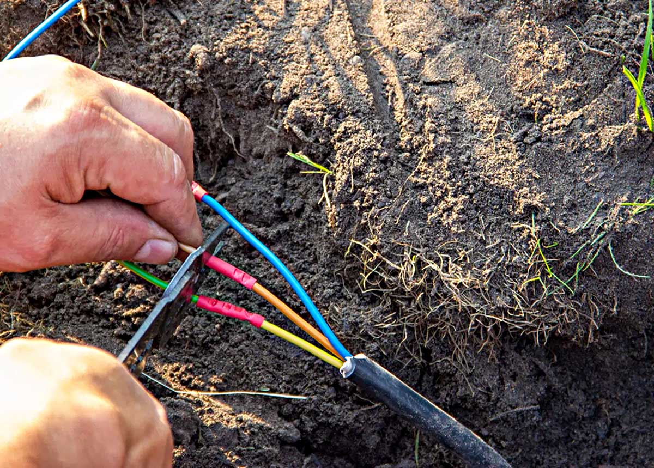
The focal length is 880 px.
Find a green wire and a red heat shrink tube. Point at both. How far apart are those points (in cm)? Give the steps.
Green wire: pixel (150, 277), depth ~ 32.5 cm
Red heat shrink tube: pixel (229, 310), depth ~ 31.7 cm
Offset in the image plane ~ 3.2 cm
Depth offset = 32.5 - 31.7 = 0.8 cm
Distance = sqrt(offset in the image plane**2 + depth offset**2) = sqrt(3.2**2 + 0.8**2) = 3.3 cm
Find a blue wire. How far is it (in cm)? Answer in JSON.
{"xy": [281, 270], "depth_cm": 32.2}
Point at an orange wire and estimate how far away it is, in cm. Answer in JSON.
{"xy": [283, 310], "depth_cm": 31.7}
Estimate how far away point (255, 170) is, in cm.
36.2
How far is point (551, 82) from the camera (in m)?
0.342
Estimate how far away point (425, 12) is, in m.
0.356
